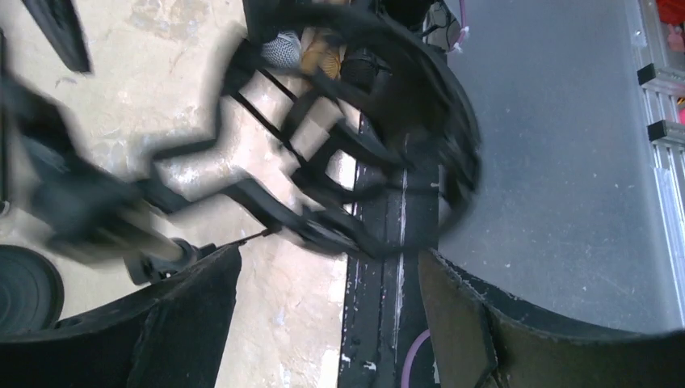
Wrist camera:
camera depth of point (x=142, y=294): 9.2 cm
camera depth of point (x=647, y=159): 57.1 cm
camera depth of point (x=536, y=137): 52.2 cm
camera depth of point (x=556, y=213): 49.4 cm
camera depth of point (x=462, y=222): 44.9 cm
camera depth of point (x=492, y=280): 44.0 cm
